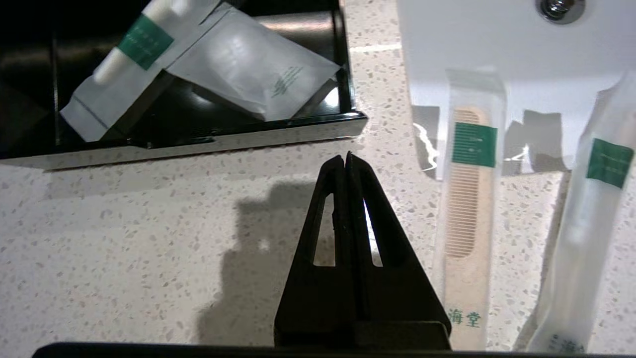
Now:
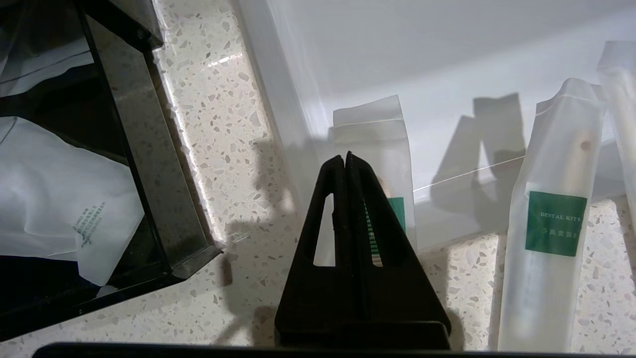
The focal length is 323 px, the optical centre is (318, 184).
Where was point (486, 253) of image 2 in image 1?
[552, 182]
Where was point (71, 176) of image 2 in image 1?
[277, 47]
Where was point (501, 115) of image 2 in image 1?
[544, 127]
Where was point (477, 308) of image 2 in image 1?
[539, 222]
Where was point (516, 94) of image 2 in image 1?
[559, 114]
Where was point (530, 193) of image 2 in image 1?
[594, 139]
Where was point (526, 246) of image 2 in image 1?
[587, 176]
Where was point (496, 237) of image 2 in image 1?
[560, 173]
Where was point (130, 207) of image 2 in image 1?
[317, 76]
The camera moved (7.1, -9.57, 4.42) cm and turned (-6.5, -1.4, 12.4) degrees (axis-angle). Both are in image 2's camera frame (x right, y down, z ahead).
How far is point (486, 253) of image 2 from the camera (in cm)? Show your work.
In image 1: (552, 182)
Lens distortion: small
With the camera's turn undone = (552, 182) rotated by (6.5, 1.4, -12.4) degrees = (558, 92)
Shift in y = 92 − 253 = -161 px
Pixels from centre = 92 − 184 = -92 px
Depth = (focal length × move down − pixels from centre × move ahead) ÷ shift = (323 × (-9.57) − (-92) × 4.42) ÷ (-161) = (-3091.11 − (-406.64)) ÷ (-161) = -2684.47 ÷ (-161) = 16.7 cm
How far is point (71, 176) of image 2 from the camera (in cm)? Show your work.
In image 1: (277, 47)
Lens distortion: small
With the camera's turn undone = (277, 47) rotated by (6.5, 1.4, -12.4) degrees = (249, 14)
Shift in x = 249 − 71 = 178 px
Pixels from centre = 249 − 318 = -69 px
Depth = (focal length × move right − pixels from centre × move ahead) ÷ shift = (323 × 7.1 − (-69) × 4.42) ÷ 178 = (2293.3 − (-304.98)) ÷ 178 = 2598.28 ÷ 178 = 14.6 cm
